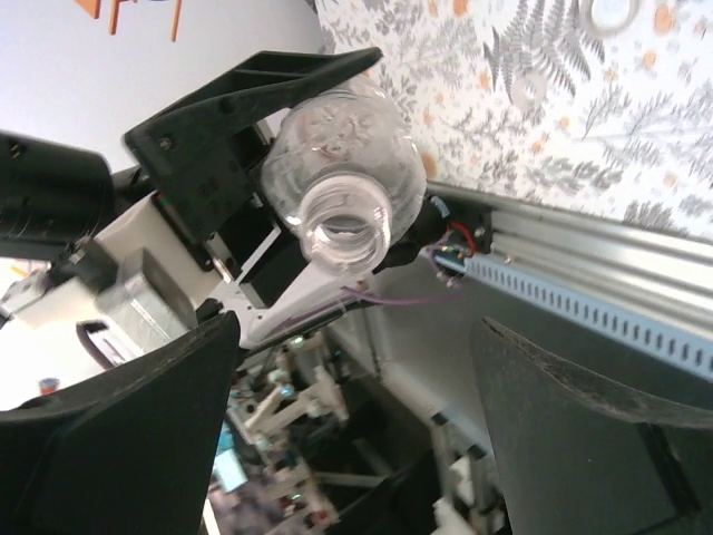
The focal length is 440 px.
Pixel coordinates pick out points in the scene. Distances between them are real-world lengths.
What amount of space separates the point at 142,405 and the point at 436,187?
0.58 m

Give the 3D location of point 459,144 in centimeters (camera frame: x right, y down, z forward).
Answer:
(12.7, -15.3, 55.0)

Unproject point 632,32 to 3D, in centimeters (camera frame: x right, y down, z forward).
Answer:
(21.2, -18.0, 33.5)

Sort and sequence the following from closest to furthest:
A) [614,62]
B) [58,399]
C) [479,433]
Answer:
[58,399]
[614,62]
[479,433]

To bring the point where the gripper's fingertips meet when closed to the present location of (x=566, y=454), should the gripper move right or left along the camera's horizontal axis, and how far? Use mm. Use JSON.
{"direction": "right", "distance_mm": 40}

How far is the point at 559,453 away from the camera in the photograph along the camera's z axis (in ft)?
0.27

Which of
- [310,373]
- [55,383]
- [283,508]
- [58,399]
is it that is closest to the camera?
[58,399]

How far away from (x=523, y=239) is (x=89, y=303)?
465mm

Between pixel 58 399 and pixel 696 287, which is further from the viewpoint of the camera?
pixel 696 287

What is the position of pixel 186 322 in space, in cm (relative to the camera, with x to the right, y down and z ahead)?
(-7.8, 2.6, 19.7)

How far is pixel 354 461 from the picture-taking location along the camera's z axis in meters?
3.81

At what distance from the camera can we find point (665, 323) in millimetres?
407

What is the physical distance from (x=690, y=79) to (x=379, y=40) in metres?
0.40

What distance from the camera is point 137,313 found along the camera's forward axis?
0.18 m

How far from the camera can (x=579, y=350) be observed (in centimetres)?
51.3

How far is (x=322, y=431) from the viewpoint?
3867 millimetres

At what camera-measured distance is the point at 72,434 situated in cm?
6.2

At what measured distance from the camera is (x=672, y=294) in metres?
0.39

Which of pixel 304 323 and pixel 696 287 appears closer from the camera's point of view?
pixel 696 287

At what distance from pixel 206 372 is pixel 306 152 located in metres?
0.10

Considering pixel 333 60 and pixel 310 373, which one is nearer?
pixel 333 60

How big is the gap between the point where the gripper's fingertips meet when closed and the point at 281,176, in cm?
7.1

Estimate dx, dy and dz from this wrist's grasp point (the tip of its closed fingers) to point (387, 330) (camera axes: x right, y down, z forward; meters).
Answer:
(0.066, 0.128, 0.851)

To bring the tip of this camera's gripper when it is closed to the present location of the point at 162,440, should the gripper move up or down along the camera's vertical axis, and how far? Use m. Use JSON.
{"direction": "down", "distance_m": 0.017}

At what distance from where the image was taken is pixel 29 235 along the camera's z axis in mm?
236

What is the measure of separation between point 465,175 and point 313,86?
15.38 inches

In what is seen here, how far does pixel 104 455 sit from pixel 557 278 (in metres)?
0.51
